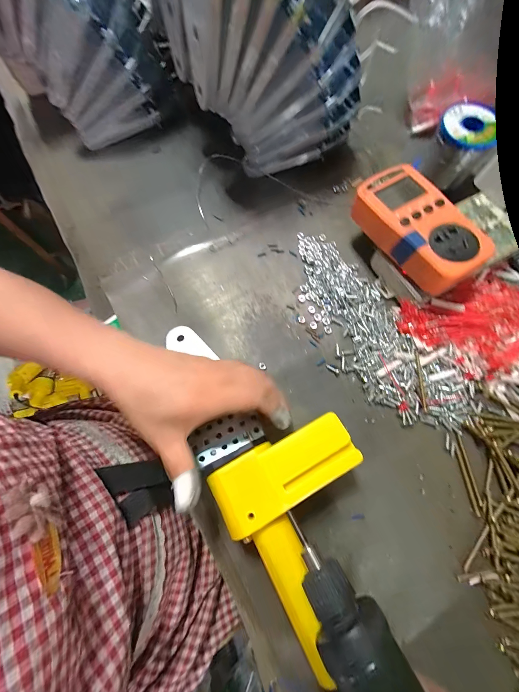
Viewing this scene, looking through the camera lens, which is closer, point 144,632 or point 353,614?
point 353,614

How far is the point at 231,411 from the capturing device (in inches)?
7.50

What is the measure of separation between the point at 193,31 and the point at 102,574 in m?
0.453

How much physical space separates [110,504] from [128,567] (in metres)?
0.057

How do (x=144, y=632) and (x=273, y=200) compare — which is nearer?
(x=144, y=632)

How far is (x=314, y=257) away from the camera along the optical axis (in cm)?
30.6

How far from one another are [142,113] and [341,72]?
252 millimetres

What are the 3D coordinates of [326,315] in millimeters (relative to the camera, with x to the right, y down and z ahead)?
(72, -33, 285)

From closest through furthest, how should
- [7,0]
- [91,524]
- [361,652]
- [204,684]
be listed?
1. [361,652]
2. [91,524]
3. [7,0]
4. [204,684]

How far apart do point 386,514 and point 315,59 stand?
0.418 m

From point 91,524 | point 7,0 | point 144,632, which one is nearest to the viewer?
point 91,524

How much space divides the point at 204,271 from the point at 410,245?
0.207 meters

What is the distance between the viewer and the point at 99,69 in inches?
11.84

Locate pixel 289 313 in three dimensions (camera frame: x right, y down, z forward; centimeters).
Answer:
(3.3, -3.6, 28.9)

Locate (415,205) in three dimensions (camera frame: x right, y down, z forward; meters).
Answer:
(0.144, -0.130, 0.246)

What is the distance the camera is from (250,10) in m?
0.213

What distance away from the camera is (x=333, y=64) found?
25.5 centimetres

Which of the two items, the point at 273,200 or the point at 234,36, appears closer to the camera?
the point at 234,36

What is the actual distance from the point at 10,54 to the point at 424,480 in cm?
65.9

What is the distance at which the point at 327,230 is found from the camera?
0.320m

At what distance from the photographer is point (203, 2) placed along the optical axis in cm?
20.9

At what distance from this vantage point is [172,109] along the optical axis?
36.4 centimetres

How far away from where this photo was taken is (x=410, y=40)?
0.315 metres
